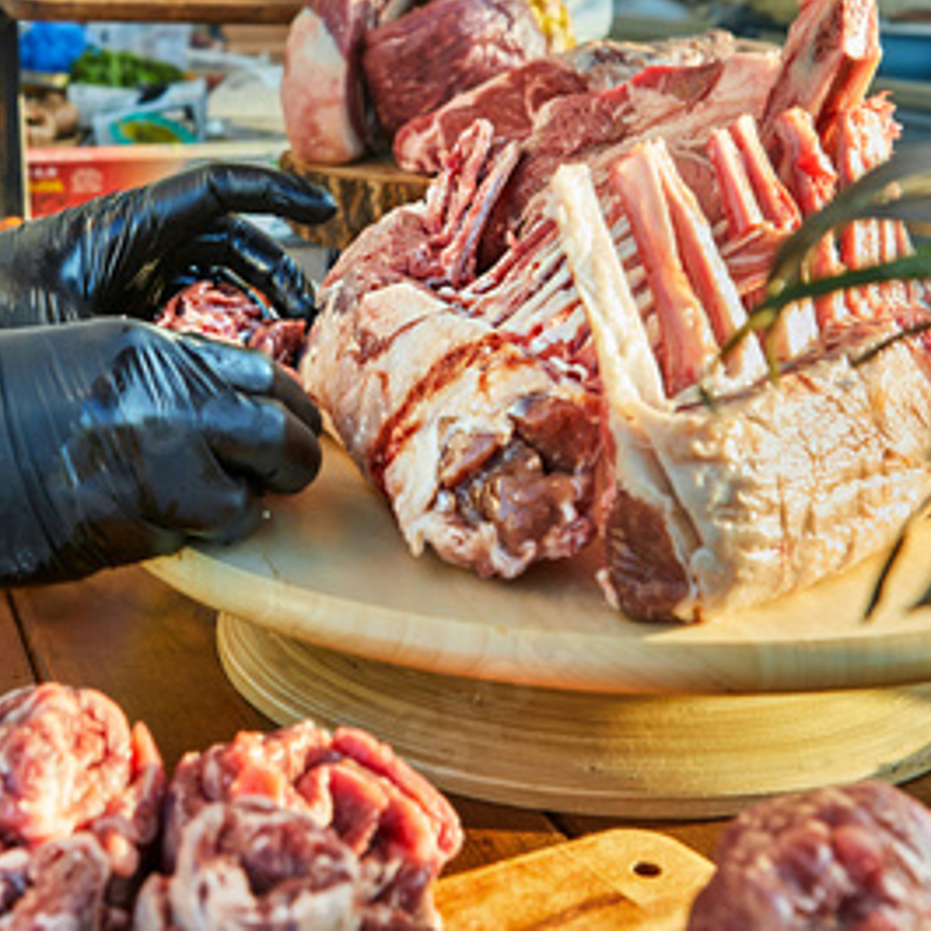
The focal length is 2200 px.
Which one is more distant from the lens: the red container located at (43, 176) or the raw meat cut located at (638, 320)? The red container.
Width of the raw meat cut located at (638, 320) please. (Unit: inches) 8.9 inches.
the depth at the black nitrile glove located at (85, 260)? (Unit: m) 0.981 meters.
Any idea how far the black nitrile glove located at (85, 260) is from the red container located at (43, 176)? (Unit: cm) 53.7 centimeters.
